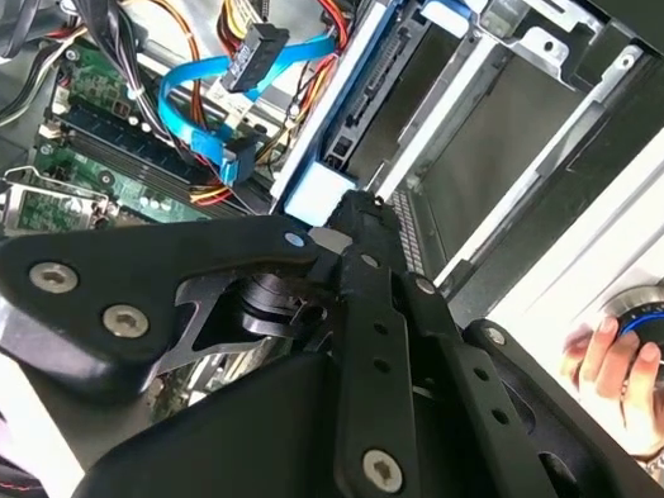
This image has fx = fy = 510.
Q: Say how far the surface at (41, 74) is from the surface at (3, 6).
A: about 16.1 centimetres
Q: Report the depth value at the surface at (178, 6).
A: about 31.5 centimetres
Q: The surface at (3, 6) is how far from the camera?
A: about 17.5 centimetres
Q: Kindly provide the distance between the surface at (178, 6) and the surface at (342, 8).
A: about 11.0 centimetres
Q: How far from the camera would you say the surface at (407, 235) is?
A: about 29.5 centimetres
Q: How far away from the viewer does the surface at (342, 8) sit?
A: about 28.0 centimetres
Q: What's the distance from my viewpoint to the surface at (41, 74)?
A: about 31.8 centimetres
